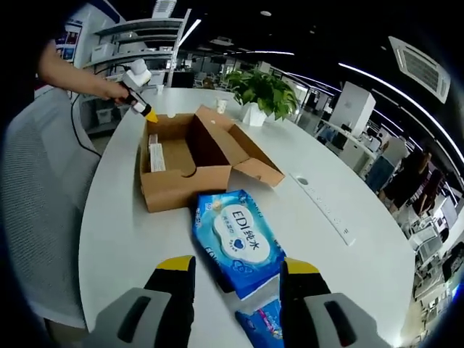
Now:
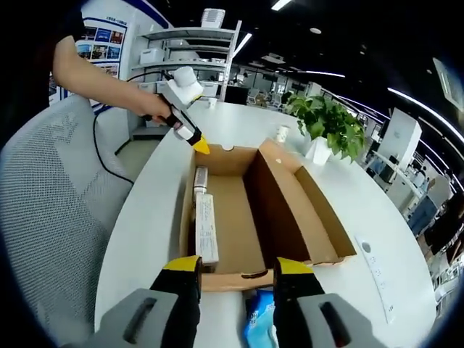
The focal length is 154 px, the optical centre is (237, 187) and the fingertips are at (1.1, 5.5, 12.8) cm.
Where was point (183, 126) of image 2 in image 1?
[137, 102]
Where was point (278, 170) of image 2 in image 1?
[212, 128]
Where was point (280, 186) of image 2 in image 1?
[214, 139]
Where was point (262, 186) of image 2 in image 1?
[200, 143]
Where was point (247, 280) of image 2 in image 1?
[187, 181]
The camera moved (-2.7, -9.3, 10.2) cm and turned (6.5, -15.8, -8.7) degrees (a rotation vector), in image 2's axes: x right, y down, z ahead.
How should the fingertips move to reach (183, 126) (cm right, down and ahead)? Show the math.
Match in image 1: (137, 102)
Lens distortion: too large to triangulate
Depth ≈ 27.0 cm
Right of the camera ≈ -10.6 cm
Down from the camera ≈ -11.8 cm
From the fingertips = (right, down, depth) - fingertips = (-10.6, -11.8, 27.0) - (1.1, 5.5, 12.8) = (-11.7, -17.3, 14.2) cm
Would closing now pinch that exact spot? no
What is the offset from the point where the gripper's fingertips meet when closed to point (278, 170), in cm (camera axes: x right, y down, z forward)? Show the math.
Match in image 1: (212, 128)
Lens distortion: too large to triangulate
Depth ≈ 34.1 cm
Right of the camera ≈ 9.3 cm
Down from the camera ≈ -3.9 cm
From the fingertips = (right, down, depth) - fingertips = (9.3, -3.9, 34.1) - (1.1, 5.5, 12.8) = (8.2, -9.4, 21.3) cm
Would closing now pinch that exact spot? no
